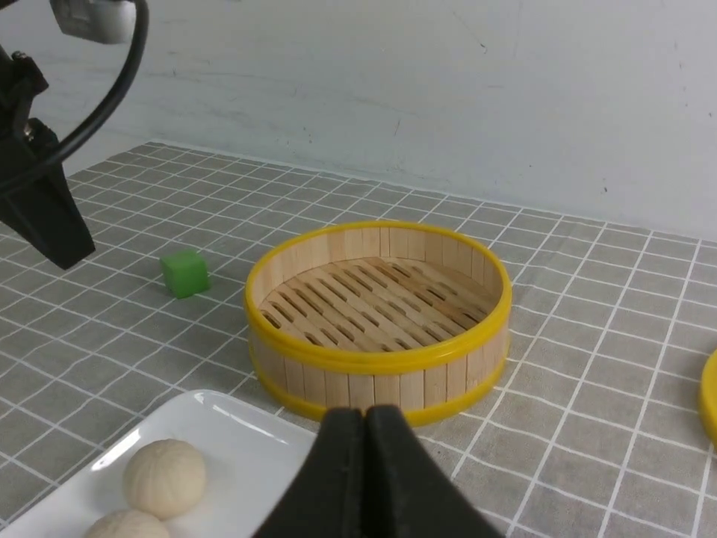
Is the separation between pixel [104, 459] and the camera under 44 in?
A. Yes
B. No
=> A. Yes
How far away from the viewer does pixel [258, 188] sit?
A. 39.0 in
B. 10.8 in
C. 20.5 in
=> A. 39.0 in
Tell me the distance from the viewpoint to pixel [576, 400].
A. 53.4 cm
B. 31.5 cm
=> A. 53.4 cm
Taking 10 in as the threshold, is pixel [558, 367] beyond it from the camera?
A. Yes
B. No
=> A. Yes
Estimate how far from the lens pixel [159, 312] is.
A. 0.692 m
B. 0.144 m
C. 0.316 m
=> A. 0.692 m
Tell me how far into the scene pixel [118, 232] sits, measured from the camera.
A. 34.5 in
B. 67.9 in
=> A. 34.5 in
